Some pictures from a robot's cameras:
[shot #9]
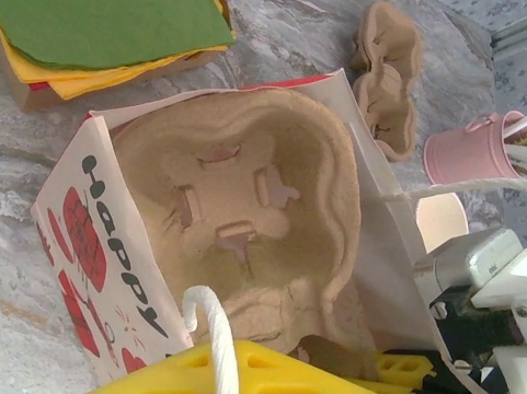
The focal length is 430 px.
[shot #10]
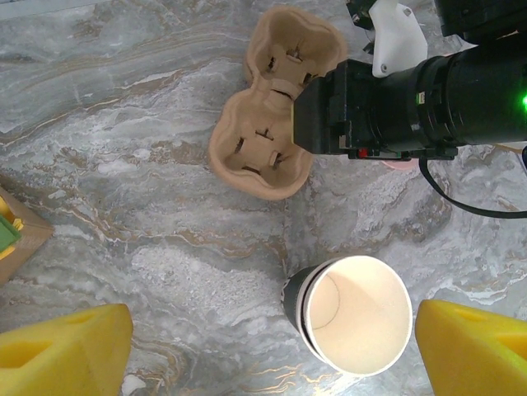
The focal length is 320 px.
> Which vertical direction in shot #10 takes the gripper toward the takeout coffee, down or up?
Down.
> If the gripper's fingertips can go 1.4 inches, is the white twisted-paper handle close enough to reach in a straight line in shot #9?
Yes.
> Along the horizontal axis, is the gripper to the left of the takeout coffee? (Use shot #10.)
Yes.
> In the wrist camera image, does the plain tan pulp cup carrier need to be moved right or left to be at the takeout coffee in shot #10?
Right.
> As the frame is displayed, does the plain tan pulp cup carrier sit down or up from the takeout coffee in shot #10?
Up.
